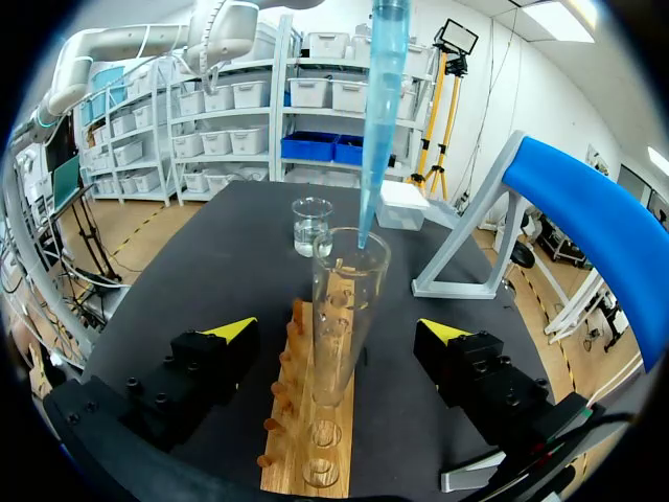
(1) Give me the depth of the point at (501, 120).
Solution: 66.5 in
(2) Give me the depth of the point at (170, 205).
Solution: 77.3 in
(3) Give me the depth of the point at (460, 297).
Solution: 12.5 in
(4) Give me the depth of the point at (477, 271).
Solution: 15.0 in
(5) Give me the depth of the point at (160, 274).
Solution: 11.3 in
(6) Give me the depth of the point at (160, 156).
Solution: 64.0 in
